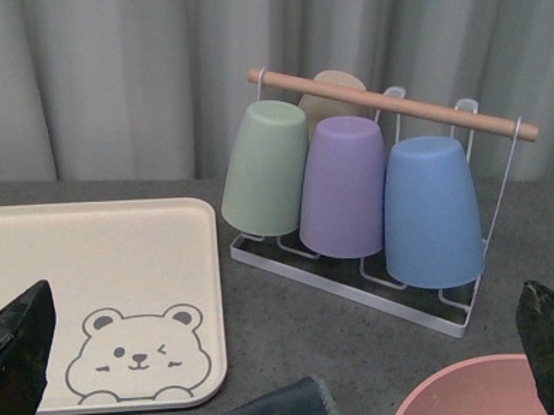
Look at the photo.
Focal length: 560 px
Input: To bring the blue cup located at <433, 229> horizontally closer to the green cup located at <264, 179>, is moving it rightward in the image the wrong way?
Output: yes
Input: Starting your eye at the blue cup located at <433, 229> in the image and moving it to the purple cup located at <346, 161>, does your gaze move right or left?
Output: left
